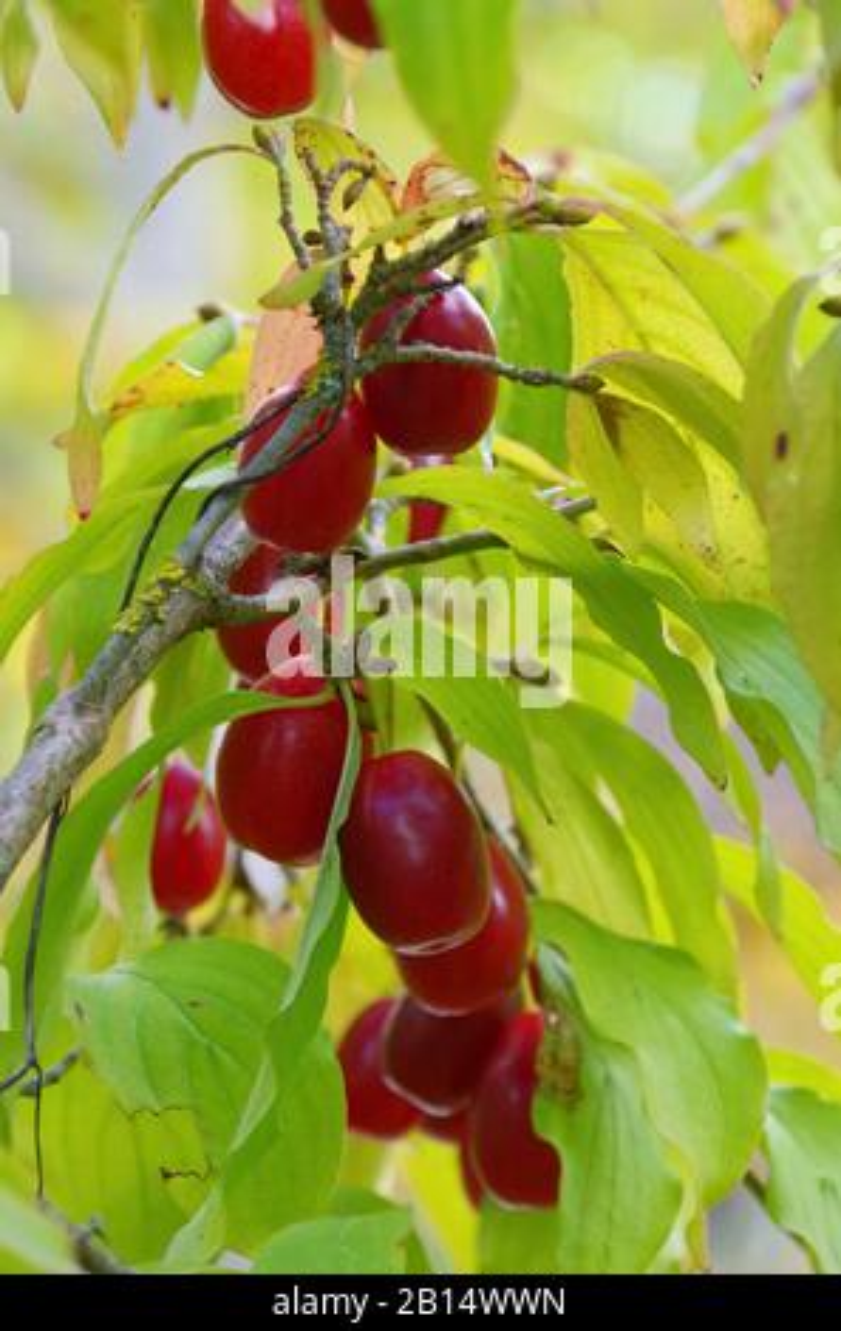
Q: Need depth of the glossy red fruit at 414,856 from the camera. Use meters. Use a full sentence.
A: In camera coordinates, the glossy red fruit at 414,856 has a depth of 0.294 m.
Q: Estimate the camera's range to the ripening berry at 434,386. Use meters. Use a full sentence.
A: Along the camera's viewing axis, the ripening berry at 434,386 is 0.283 m out.
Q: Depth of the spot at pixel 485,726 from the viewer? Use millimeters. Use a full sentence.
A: From where the picture was taken, the spot at pixel 485,726 is about 299 mm away.
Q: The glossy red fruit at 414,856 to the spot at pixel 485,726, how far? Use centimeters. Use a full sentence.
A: As the crow flies, the glossy red fruit at 414,856 to the spot at pixel 485,726 is 1.4 cm.
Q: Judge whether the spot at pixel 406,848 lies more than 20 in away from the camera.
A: No
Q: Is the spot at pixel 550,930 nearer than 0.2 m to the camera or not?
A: No
